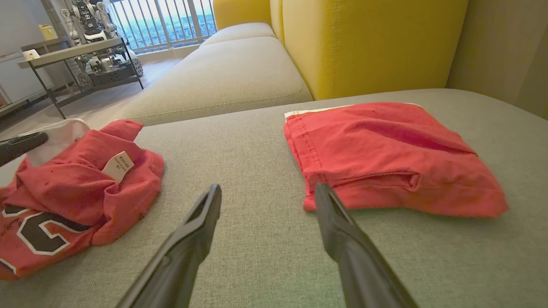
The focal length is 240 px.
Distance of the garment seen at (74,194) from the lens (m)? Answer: 0.187
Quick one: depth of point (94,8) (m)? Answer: 2.387
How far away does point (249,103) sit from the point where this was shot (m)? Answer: 0.620
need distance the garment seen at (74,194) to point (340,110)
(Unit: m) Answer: 0.270
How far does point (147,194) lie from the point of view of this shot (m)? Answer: 0.226
